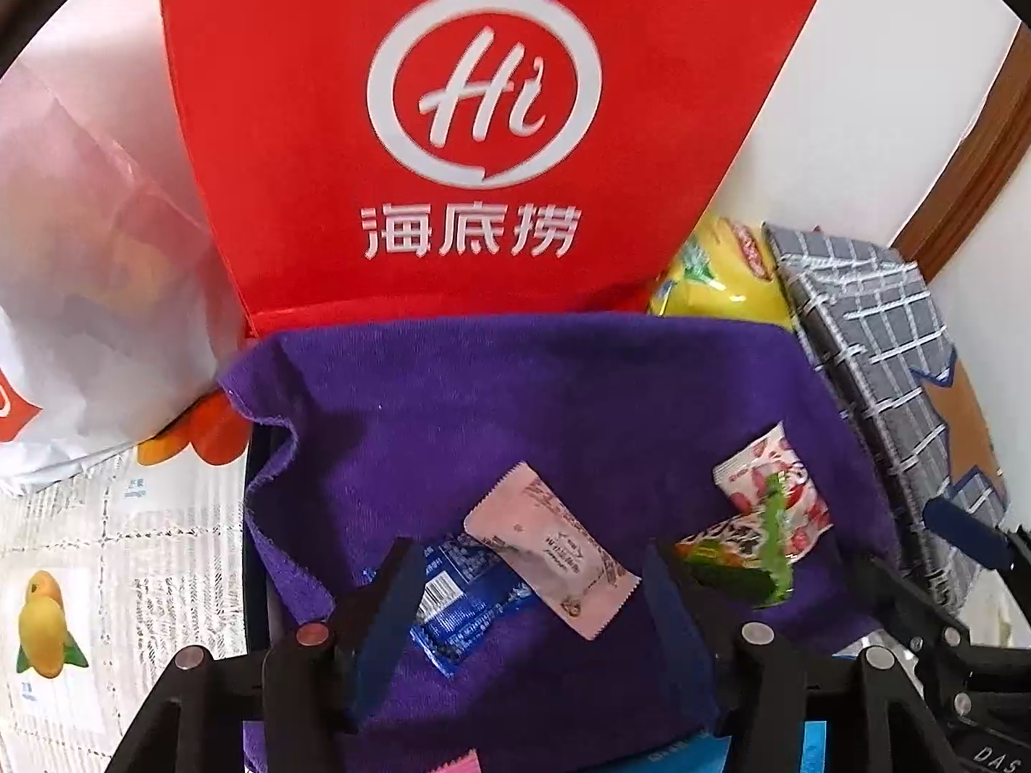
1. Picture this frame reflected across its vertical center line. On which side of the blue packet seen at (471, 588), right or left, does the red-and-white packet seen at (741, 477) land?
Left
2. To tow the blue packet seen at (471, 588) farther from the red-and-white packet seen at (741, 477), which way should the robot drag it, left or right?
Left
